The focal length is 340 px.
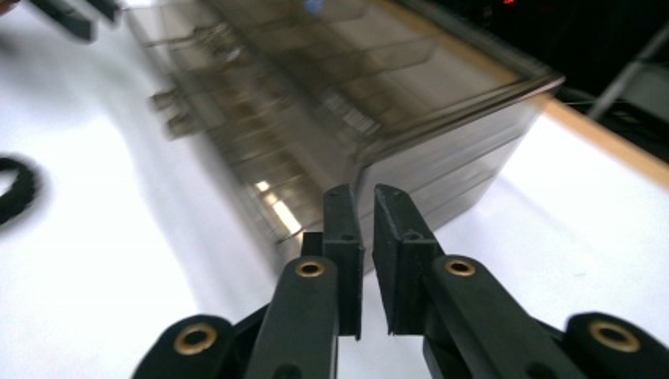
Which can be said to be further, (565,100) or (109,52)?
(565,100)

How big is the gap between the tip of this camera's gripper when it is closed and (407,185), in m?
0.039

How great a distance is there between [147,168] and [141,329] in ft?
0.356

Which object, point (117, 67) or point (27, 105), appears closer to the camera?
point (27, 105)

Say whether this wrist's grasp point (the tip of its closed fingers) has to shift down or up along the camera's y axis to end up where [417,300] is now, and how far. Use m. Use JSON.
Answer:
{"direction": "down", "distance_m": 0.018}

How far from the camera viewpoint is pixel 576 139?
32.9 centimetres

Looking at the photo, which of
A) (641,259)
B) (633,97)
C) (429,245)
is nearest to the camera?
(429,245)

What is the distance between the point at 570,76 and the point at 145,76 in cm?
220.6

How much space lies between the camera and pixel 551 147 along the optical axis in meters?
0.313

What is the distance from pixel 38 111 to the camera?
24.6 cm

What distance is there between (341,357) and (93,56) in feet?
1.059

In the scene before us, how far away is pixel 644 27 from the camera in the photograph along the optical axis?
61.71 inches

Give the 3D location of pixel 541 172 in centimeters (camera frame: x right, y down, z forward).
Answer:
(17.5, -1.4, 28.7)

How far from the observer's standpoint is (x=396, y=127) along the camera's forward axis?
0.122 m

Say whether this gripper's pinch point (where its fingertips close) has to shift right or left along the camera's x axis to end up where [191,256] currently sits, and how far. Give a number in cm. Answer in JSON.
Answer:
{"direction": "left", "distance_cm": 8.8}

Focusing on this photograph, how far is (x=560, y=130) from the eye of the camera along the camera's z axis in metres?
0.337

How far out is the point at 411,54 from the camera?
0.715ft

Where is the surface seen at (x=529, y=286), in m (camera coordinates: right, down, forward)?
(0.121, 0.060, 0.211)

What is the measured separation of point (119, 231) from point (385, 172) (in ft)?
0.535

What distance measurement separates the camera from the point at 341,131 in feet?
0.389

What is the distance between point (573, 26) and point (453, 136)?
2.143m

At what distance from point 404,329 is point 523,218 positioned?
0.210 metres

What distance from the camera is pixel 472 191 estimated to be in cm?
21.8

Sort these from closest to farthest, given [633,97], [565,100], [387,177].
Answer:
[387,177]
[633,97]
[565,100]

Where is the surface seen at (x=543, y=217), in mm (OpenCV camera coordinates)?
(155, 21, 252)

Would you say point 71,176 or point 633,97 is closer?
point 71,176

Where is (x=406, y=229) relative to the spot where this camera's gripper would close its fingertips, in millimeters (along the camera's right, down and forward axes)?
(7, 3, -35)
